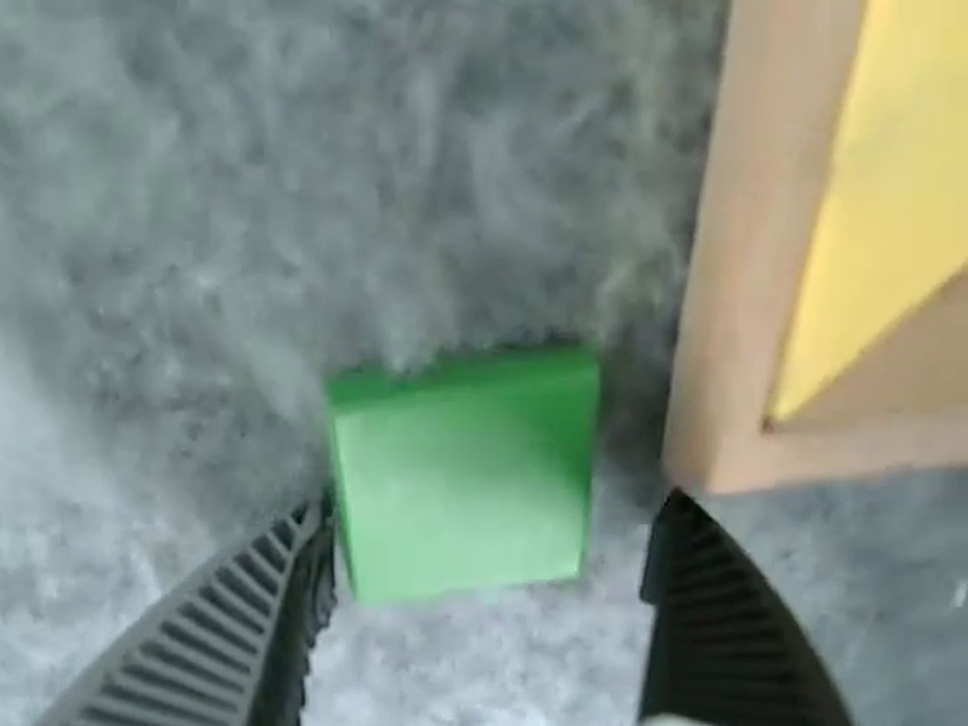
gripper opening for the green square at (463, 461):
3.5 centimeters.
